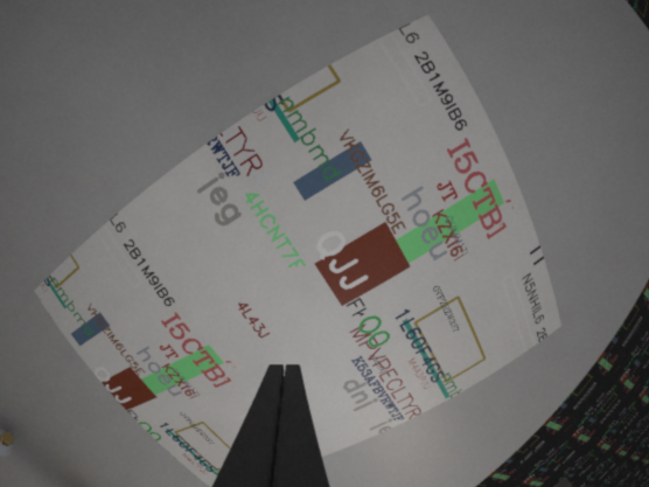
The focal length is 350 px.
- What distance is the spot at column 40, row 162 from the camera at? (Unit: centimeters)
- About 15.6 centimeters.
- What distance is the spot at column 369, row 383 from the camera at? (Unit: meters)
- Around 0.198 meters.
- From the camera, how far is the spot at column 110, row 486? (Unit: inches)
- Roughly 9.2 inches from the viewpoint.
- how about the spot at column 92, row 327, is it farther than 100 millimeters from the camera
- Yes.
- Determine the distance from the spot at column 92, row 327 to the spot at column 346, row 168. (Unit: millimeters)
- 186 millimeters
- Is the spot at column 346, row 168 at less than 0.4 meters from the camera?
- Yes.
